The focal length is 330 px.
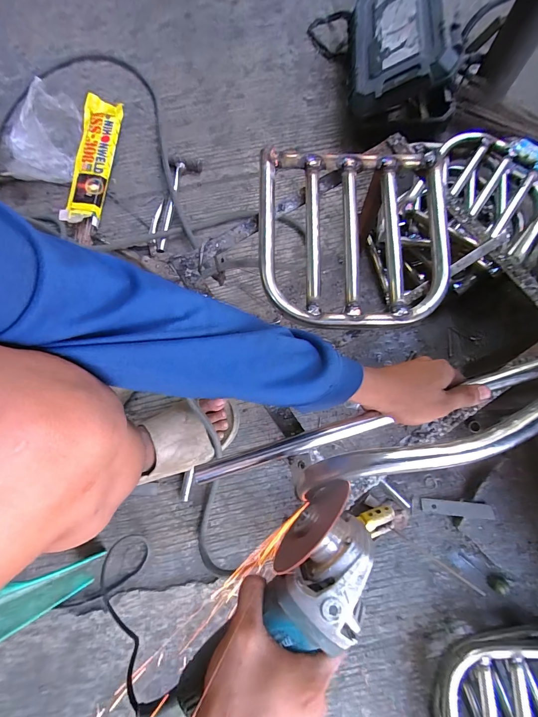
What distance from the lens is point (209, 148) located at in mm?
831

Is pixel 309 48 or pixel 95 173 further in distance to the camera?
pixel 309 48

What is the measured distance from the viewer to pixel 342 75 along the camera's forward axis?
85.3 cm

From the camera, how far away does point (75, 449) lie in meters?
0.178

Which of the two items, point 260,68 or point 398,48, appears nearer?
point 398,48

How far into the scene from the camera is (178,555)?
613mm

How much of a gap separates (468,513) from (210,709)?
0.547m

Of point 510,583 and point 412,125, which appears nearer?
point 510,583

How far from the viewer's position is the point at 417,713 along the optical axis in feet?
1.785

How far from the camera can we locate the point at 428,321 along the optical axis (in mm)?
705

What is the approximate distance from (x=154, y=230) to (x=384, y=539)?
81.1cm

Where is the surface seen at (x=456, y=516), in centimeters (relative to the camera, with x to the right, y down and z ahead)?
(34.8, 29.3, 60.8)

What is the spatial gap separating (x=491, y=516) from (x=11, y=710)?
0.900 m

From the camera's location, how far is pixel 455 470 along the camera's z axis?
0.638 m

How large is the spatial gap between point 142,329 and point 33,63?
1164 millimetres

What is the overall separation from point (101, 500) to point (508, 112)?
1.096 m

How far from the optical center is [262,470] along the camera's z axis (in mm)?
641

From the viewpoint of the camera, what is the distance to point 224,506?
0.631 m

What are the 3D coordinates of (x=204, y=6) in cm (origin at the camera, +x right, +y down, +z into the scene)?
(-18.5, -101.5, 94.3)

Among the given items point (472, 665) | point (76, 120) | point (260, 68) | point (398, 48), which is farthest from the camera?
point (260, 68)

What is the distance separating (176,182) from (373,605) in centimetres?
97.4

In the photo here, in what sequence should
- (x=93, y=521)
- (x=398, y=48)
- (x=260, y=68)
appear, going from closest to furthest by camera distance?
(x=93, y=521) < (x=398, y=48) < (x=260, y=68)

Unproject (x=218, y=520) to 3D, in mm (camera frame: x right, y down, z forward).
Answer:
(-96, 309, 625)
